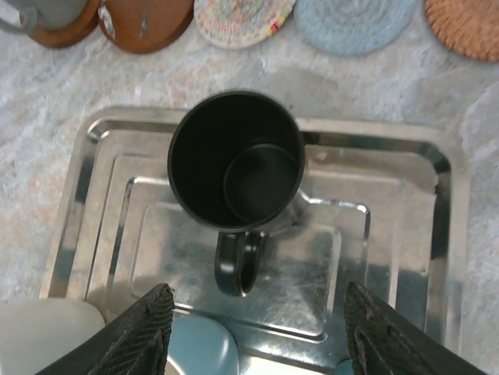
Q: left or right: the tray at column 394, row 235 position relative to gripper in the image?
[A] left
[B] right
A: [B] right
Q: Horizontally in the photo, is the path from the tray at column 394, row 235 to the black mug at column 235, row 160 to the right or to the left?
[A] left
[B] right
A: [A] left
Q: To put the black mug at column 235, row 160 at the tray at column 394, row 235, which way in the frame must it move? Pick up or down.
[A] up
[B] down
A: [B] down
